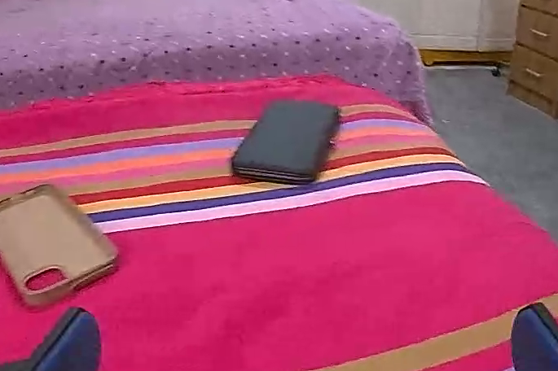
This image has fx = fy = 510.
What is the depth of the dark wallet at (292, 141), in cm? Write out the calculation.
True size ≈ 8.4 cm
Edge pixels: (245, 137), (334, 145)
Size in pixels = √((334 - 245)² + (145 - 137)²) = 89 px
Depth = focal length × true size / size in pixels = 510 × 8.4 / 89 = 48.1 cm
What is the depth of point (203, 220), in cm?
37.7
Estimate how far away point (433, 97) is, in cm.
229.0
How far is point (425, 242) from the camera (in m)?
0.353
